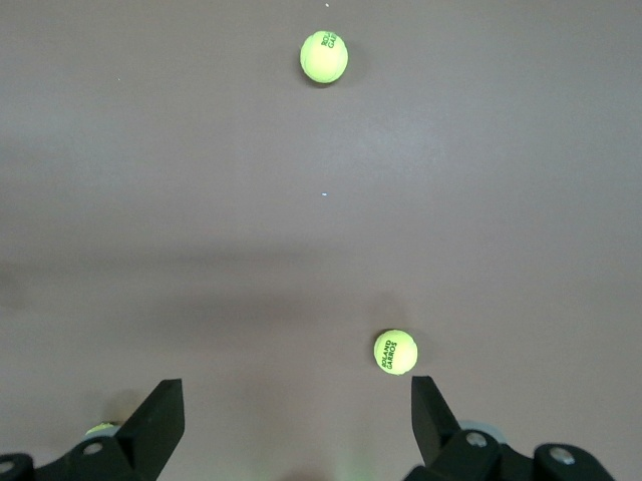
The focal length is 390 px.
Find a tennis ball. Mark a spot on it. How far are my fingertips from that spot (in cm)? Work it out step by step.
Where the fingertips would meet: at (297, 383), depth ≈ 16.4 cm
Tennis ball: at (324, 52), depth ≈ 53.3 cm
Forward = object depth - fingertip depth = 53.3 - 16.4 = 36.9 cm
Right of the fingertips ≈ 1.2 cm
Down from the fingertips ≈ -32.2 cm
Total distance = √(forward² + right² + down²) = √(36.9² + 1.2² + (-32.2)²) = 49.0 cm
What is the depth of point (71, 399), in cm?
68.4
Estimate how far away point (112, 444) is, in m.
0.11
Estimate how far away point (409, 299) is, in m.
0.65
